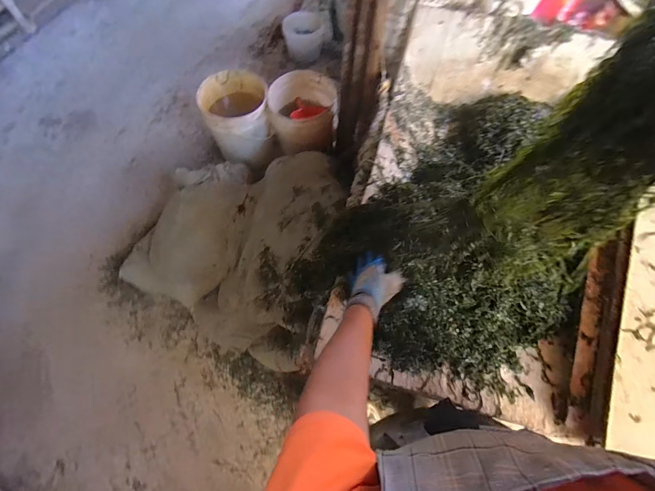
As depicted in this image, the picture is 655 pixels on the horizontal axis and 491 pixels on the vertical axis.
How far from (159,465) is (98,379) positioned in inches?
16.35

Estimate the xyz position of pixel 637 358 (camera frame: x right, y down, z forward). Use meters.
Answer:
(0.536, 0.196, 0.550)

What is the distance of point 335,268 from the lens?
2.228 feet

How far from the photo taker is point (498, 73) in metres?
0.827

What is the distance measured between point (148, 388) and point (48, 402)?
36.1 cm

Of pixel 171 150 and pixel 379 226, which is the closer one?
pixel 379 226

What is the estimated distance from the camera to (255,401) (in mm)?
1209

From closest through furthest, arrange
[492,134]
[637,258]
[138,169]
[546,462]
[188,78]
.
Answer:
[546,462], [637,258], [492,134], [138,169], [188,78]

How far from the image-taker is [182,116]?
1.914 m

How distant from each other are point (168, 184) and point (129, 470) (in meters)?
1.211

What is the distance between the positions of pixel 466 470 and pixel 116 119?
7.724ft

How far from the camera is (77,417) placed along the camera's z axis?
116.8 centimetres

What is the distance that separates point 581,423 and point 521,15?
2.788 ft

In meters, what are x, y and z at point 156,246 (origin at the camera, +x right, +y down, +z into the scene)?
(-0.672, 0.005, 1.252)

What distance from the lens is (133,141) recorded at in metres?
1.763

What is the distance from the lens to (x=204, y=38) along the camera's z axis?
7.038 feet

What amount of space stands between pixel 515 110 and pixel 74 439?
5.740 feet

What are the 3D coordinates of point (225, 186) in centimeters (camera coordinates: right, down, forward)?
(-43.6, -25.1, 135.7)

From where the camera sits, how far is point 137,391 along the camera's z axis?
1210 mm

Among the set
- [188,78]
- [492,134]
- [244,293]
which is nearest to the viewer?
[492,134]

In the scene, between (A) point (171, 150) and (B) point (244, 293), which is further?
(A) point (171, 150)

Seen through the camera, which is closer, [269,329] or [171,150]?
[269,329]

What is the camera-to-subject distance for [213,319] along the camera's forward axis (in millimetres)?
1237
